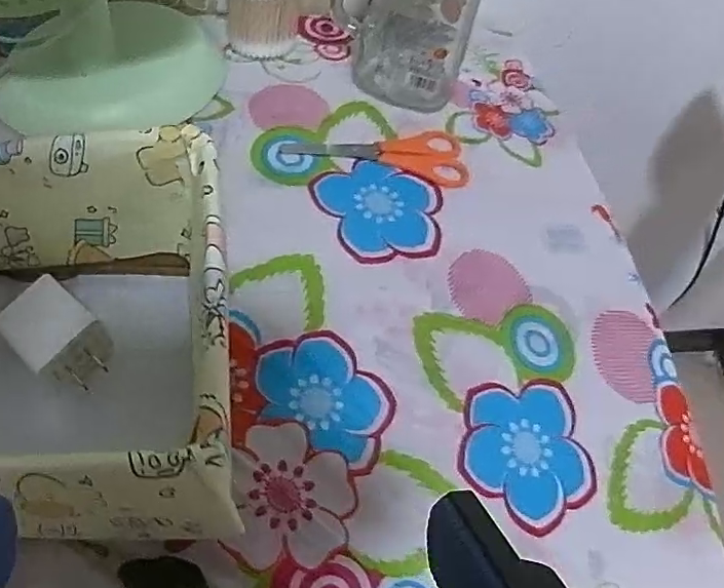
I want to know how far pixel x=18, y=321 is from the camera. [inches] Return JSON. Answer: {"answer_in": 11}
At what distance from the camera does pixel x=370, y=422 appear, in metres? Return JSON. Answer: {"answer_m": 0.31}
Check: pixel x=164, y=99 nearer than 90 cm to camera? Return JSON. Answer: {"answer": true}
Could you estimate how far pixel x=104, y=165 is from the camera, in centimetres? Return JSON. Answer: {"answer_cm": 26}
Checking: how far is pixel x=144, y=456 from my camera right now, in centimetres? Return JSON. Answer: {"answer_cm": 18}
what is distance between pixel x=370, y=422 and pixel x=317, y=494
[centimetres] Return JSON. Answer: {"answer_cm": 5}
